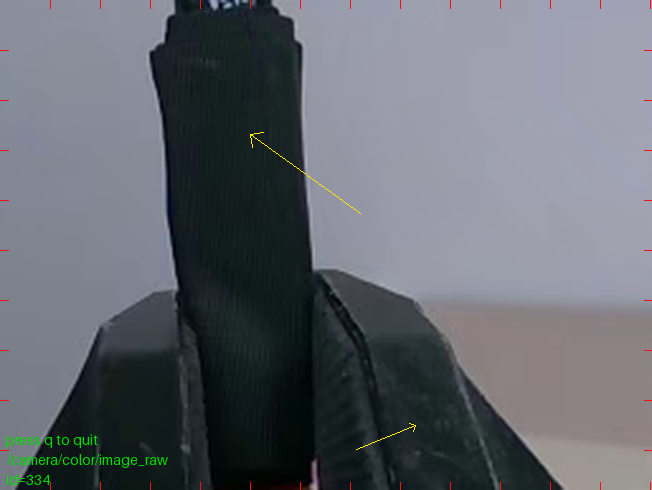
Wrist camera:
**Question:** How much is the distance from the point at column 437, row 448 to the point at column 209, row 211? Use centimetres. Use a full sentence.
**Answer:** Measured point to point, the point at column 437, row 448 and the point at column 209, row 211 are 3.5 centimetres apart.

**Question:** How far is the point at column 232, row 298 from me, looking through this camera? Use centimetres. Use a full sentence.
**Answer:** The estimated depth of the point at column 232, row 298 from the camera is 9.5 centimetres.

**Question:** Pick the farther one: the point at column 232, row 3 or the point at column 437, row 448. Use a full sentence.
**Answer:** In this photo, of the point at column 232, row 3 and the point at column 437, row 448, the more distant one is the point at column 232, row 3.

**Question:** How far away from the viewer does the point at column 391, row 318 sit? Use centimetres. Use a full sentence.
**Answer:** The distance between the lens and the point at column 391, row 318 is 8.9 centimetres.

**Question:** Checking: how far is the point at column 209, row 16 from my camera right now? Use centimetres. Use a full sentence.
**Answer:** The camera sees the point at column 209, row 16 at a depth of 9.4 centimetres.

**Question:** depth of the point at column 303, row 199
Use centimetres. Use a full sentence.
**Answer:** By my estimate, the point at column 303, row 199 is 9.8 centimetres from the camera.

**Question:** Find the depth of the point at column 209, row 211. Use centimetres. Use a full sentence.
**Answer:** The scene depth at the point at column 209, row 211 is 9.5 centimetres.

